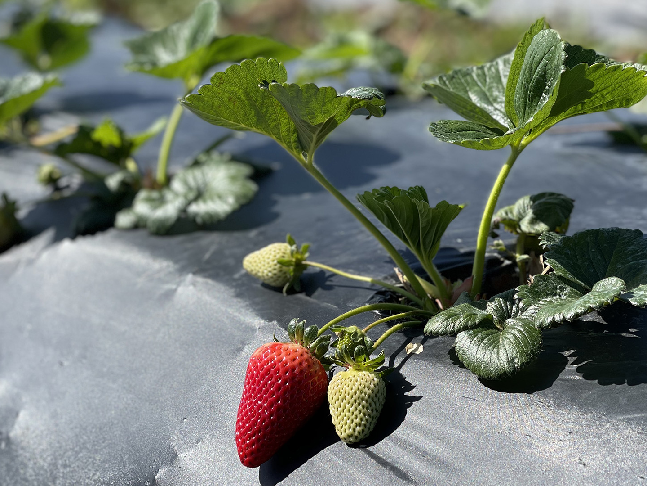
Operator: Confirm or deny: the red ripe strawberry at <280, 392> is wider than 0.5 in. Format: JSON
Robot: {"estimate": true}
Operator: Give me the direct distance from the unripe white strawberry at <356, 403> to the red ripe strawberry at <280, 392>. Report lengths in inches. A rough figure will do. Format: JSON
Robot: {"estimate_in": 1}
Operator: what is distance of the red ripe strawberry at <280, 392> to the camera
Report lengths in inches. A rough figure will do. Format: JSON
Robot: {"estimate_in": 12}
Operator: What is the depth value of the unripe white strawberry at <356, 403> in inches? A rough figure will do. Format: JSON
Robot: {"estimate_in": 12}
